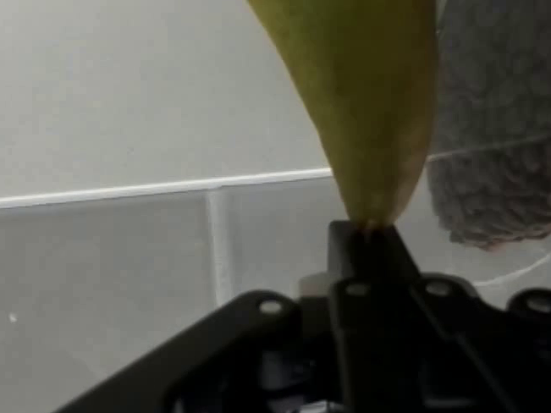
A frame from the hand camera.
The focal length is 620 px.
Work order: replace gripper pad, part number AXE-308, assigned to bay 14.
### Need the closer of the spot at (522, 144) and the spot at (119, 351) to the camera.
The spot at (522, 144), by the look of it.

### I need the actual distance from the spot at (166, 404) to the point located at (351, 12), not the on-screen one.
~91 mm

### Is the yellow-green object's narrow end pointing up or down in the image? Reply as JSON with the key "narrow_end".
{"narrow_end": "down"}

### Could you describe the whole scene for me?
A smooth yellow-green object tapers down to a point at a black mechanical gripper along the bottom of the view. Behind it are pale grey surfaces divided by light lines, and a dark grey, bumpy-textured item sits at the right edge.

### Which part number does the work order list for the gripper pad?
The work order lists part number AXE-308.

### How much distance separates the camera from the point located at (351, 12)?
Somewhere near 136 mm.

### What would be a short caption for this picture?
Gripper near a yellow-green object

### If I'm looking through this camera, how far away is the spot at (213, 184)?
Roughly 265 mm from the viewpoint.

